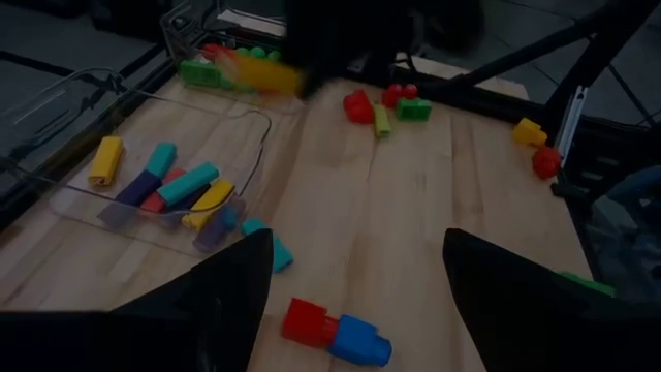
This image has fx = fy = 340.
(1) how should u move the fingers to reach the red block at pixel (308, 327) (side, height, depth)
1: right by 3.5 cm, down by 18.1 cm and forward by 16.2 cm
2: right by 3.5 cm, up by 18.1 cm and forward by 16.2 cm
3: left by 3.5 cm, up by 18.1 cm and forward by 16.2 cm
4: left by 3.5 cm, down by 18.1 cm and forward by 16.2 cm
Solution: 4
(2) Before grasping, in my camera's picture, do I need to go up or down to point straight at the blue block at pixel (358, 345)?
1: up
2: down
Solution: 2
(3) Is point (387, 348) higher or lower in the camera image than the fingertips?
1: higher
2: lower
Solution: 2
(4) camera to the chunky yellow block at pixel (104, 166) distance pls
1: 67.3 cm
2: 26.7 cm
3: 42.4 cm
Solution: 3
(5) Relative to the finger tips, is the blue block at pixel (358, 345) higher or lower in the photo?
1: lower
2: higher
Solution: 1
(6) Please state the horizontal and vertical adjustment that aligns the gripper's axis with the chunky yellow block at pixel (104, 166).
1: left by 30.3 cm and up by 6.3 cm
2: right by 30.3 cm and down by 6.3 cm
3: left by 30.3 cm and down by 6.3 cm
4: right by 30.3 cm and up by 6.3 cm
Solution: 3
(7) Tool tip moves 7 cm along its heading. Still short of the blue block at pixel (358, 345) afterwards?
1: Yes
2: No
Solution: 1
